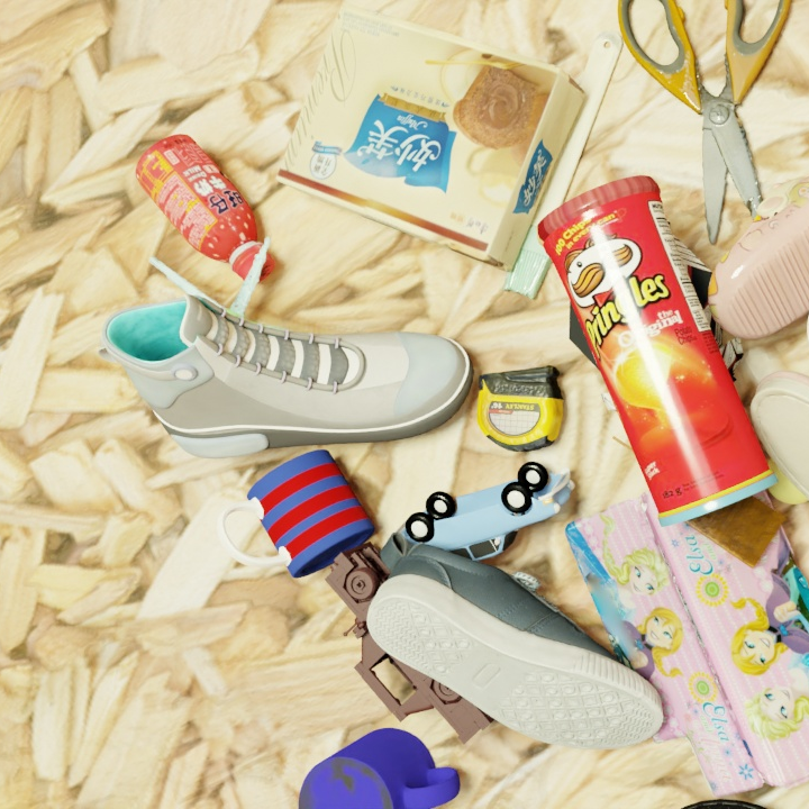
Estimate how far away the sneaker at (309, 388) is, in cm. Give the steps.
Edge pixels: (100, 345), (465, 402)
Real span across the line of sight: about 27.6 cm
Span in pixels = sqrt((465 - 100)^2 + (402 - 345)^2) = 369 px
Focal length: about 1030 px
Depth = focal length * real span / span in pixels = 1030 * 27.6 / 369 = 77.0 cm
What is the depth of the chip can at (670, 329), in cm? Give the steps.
Edge pixels: (591, 190), (719, 511)
Real span across the line of sight: about 22.6 cm
Span in pixels = sqrt((719 - 591)^2 + (511 - 190)^2) = 346 px
Depth = focal length * real span / span in pixels = 1030 * 22.6 / 346 = 67.3 cm
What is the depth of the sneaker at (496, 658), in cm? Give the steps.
Edge pixels: (382, 559), (660, 728)
Real span across the line of sight: about 23.9 cm
Span in pixels = sqrt((660 - 382)^2 + (728 - 559)^2) = 325 px
Depth = focal length * real span / span in pixels = 1030 * 23.9 / 325 = 75.7 cm
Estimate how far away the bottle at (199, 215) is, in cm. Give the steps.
Edge pixels: (152, 144), (253, 264)
Real span across the line of sight: about 13.2 cm
Span in pixels = sqrt((253 - 152)^2 + (264 - 144)^2) = 157 px
Depth = focal length * real span / span in pixels = 1030 * 13.2 / 157 = 86.6 cm
